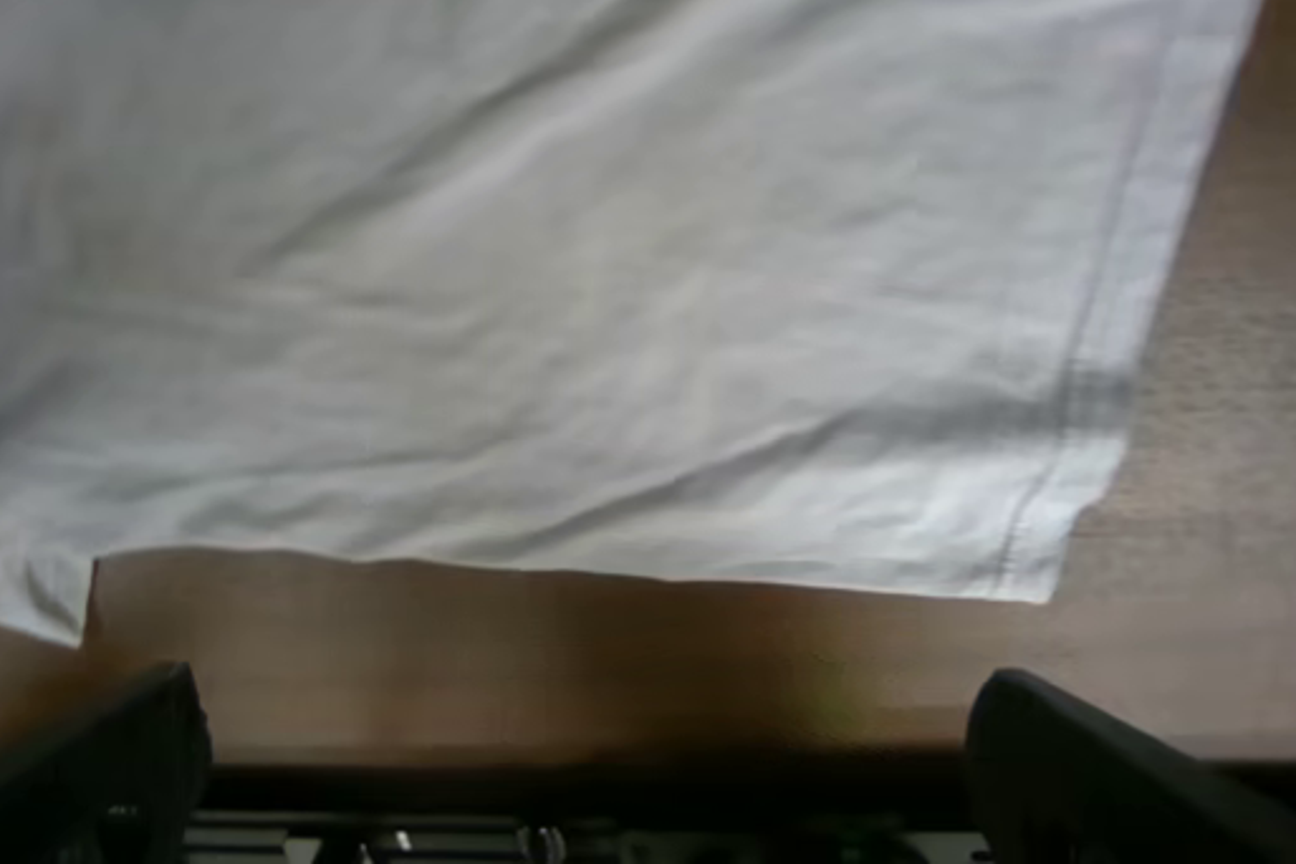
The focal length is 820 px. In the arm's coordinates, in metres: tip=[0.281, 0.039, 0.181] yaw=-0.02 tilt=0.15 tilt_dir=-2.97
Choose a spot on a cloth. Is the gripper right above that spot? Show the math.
Cloth: at (534, 261)
Going straight down, the gripper lands at: (676, 255)
Offset right in the image ≈ -0.047 m
Offset up in the image ≈ -0.005 m
Image right, in the arm's axes = (cos(yaw), sin(yaw)) = (cos(-0.02), sin(-0.02)) = (1.000, -0.020)
Image up, in the arm's axes = (-sin(yaw), cos(yaw)) = (0.020, 1.000)
Move = offset right * image right + offset up * image up = -0.047 * (1.000, -0.020) + (-0.005) * (0.020, 1.000) = (-0.047, -0.004) m
New position = tip + move = (0.281, 0.039) + (-0.047, -0.004) = (0.234, 0.035) m
Distance to move = sqrt((-0.047)^2 + (-0.004)^2) = 0.047 m
Lined up (within 0.02 m)? 0.047 >= 0.02, so no
